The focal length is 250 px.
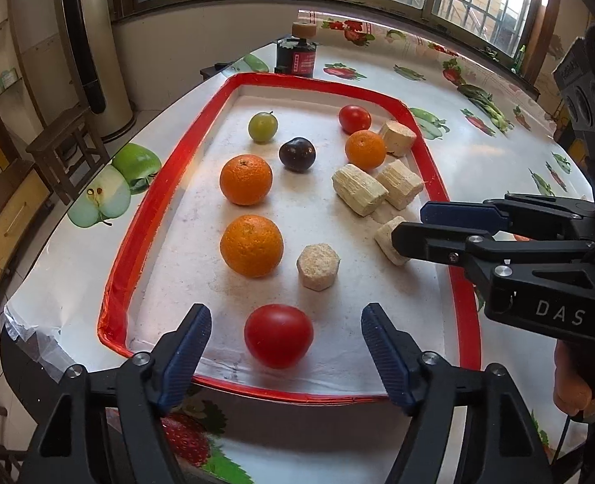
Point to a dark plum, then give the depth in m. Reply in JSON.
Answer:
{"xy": [297, 154], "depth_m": 0.186}

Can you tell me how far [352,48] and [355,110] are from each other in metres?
0.420

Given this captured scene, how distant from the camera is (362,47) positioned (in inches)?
18.49

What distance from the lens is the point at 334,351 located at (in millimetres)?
130

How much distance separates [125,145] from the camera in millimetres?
174

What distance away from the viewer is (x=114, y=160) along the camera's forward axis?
16.5cm

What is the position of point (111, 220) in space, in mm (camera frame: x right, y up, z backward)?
(-139, 16, -153)

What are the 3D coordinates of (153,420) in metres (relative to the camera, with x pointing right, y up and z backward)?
(-0.037, -0.047, -0.047)

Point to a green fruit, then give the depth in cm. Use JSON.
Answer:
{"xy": [262, 126], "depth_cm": 20.3}

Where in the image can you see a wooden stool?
(60, 131)

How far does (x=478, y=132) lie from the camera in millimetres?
318

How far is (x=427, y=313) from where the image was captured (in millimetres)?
147

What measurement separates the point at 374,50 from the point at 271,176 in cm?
55.6

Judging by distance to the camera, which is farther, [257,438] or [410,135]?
[410,135]

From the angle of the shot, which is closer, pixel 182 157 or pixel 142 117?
pixel 182 157

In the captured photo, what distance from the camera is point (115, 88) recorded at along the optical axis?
116.9 centimetres

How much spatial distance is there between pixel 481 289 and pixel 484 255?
1.4cm

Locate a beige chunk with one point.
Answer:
[388,238]

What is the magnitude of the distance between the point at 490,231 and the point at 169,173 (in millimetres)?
213

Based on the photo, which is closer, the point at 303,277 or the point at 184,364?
the point at 184,364

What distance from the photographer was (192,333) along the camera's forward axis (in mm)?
90
